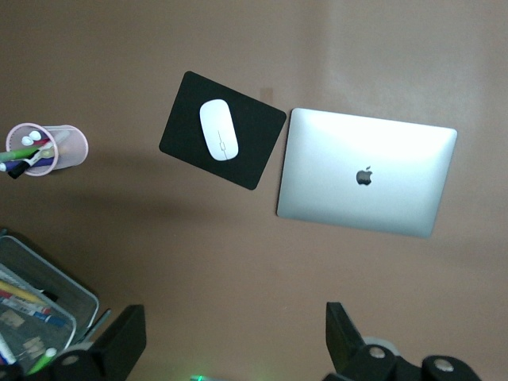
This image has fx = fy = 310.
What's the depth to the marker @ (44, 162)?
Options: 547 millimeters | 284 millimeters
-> 547 millimeters
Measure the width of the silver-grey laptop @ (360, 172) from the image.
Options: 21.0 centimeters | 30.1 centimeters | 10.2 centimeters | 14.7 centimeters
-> 21.0 centimeters
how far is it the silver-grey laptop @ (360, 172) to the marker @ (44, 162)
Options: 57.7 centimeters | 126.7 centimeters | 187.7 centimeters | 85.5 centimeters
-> 57.7 centimeters
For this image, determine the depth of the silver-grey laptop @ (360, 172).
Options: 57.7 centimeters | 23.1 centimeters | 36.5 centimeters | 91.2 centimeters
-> 57.7 centimeters
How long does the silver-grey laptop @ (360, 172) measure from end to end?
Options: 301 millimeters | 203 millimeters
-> 301 millimeters
